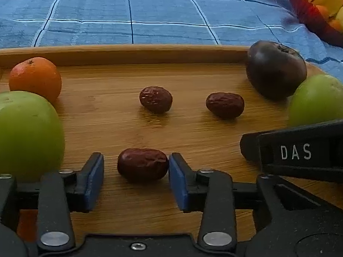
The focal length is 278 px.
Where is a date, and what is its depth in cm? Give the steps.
Pixel: (142, 164)
Opposite edges: (143, 148), (143, 183)
Size in pixels = 183 − 148 = 35 px
True size ≈ 2.2 cm
Depth = focal length × true size / size in pixels = 278 × 2.2 / 35 = 17.5 cm
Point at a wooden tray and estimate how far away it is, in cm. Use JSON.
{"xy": [102, 55], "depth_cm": 25.9}
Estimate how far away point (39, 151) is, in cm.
13.7
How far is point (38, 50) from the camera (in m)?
0.246
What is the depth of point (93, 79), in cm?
24.5
